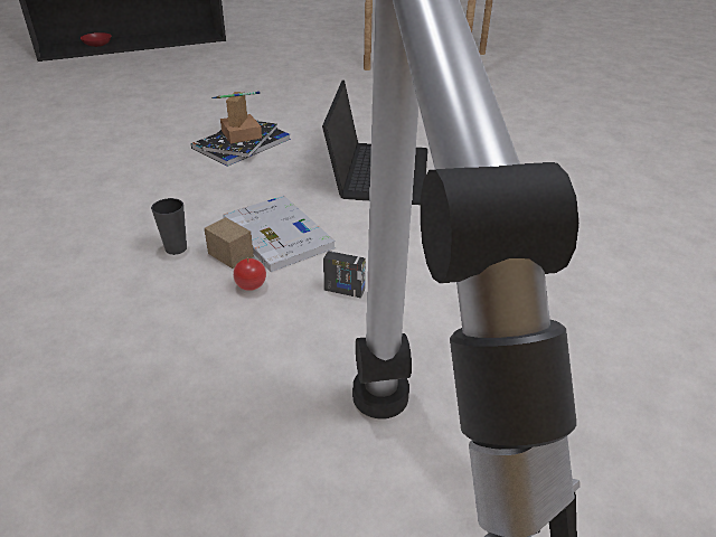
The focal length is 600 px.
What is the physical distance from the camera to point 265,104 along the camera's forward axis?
6.722 ft

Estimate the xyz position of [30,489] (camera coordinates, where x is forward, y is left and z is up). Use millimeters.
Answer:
(873, 478, -323)

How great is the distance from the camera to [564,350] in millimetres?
367

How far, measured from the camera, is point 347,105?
5.540 feet

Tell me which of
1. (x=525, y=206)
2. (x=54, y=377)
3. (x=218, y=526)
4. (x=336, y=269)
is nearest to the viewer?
(x=525, y=206)

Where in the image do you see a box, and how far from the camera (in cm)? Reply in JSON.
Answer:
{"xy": [243, 131], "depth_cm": 172.6}

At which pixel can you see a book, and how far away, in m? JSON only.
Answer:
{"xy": [281, 233], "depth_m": 1.382}

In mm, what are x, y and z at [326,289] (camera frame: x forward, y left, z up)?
(1246, 67, -43)

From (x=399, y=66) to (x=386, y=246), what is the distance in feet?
0.790

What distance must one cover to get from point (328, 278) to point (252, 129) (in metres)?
0.707

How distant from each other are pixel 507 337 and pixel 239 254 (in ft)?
3.295

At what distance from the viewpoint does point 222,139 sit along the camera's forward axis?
175.5 cm

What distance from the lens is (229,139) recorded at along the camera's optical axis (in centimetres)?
172.5

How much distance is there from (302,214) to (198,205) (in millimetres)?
279

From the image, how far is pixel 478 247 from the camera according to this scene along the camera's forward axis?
351 mm

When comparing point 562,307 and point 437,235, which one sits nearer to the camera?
point 437,235

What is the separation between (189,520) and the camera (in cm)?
83.8

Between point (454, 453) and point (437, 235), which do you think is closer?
point (437, 235)

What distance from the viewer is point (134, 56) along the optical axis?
2.432 meters
